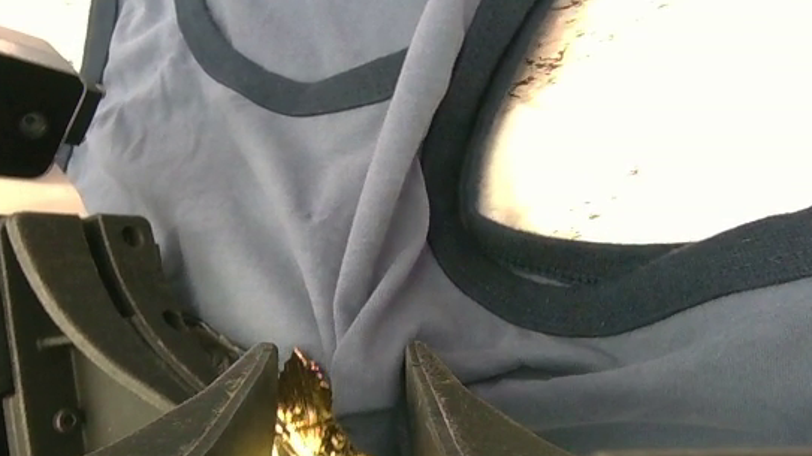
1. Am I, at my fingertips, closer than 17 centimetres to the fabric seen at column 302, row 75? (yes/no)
yes
